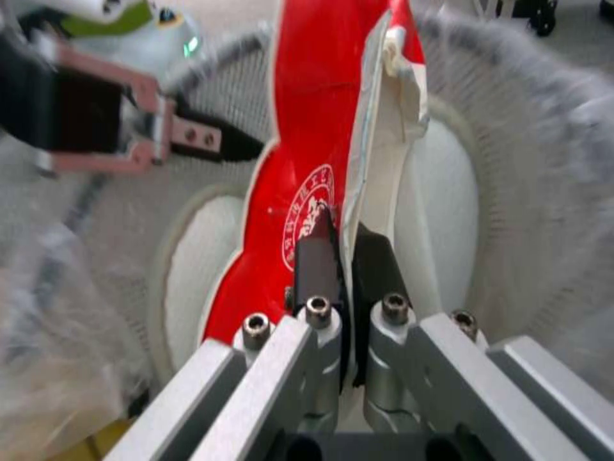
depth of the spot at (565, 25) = 111.7 cm
